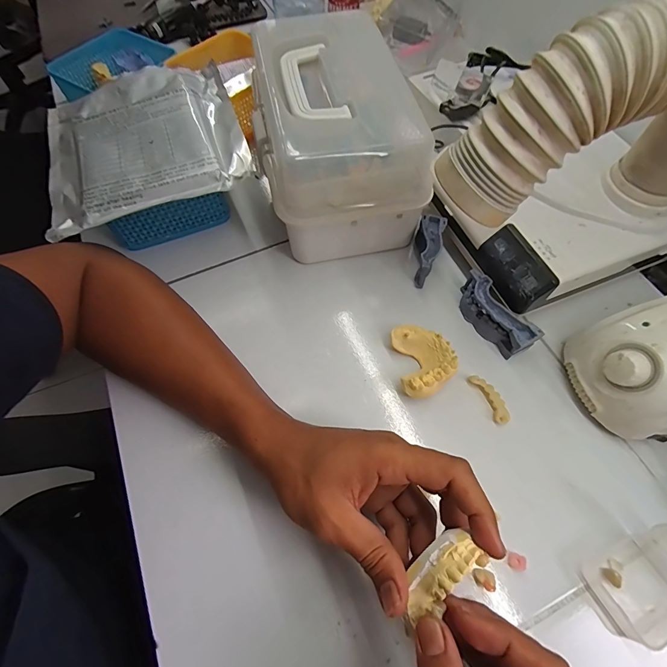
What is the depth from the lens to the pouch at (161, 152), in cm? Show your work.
Opposite edges: (48, 192), (244, 134)
Actual size across the view ≈ 21.4 cm
Size in pixels = √((244 - 48)² + (192 - 134)²) = 204 px
Focal length ≈ 360 px
Distance = focal length · actual size / size in pixels = 360 · 21.4 / 204 = 37.8 cm
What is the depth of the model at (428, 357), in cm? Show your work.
Opposite edges: (420, 326), (420, 398)
Actual size across the view ≈ 6.8 cm
Size in pixels = 398 - 326 = 72 px
Distance = focal length · actual size / size in pixels = 360 · 6.8 / 72 = 34.0 cm
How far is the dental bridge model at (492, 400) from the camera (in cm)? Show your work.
Opposite edges: (474, 375), (506, 423)
Actual size across the view ≈ 5.3 cm
Size in pixels = √((506 - 474)² + (423 - 375)²) = 58 px
Distance = focal length · actual size / size in pixels = 360 · 5.3 / 58 = 32.9 cm
